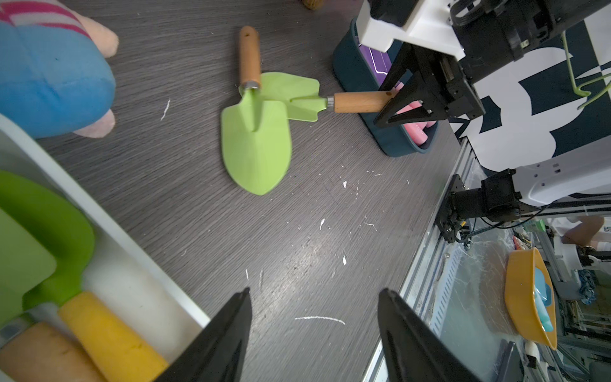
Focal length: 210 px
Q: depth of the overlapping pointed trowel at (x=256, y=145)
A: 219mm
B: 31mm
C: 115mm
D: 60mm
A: A
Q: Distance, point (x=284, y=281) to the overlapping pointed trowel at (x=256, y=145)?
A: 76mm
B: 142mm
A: B
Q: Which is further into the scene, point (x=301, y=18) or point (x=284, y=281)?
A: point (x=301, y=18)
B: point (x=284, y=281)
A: A
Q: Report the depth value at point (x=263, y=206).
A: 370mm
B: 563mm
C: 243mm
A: C
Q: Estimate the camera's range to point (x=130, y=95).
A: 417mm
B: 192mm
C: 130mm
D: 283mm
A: B
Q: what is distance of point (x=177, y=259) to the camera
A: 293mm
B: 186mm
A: B
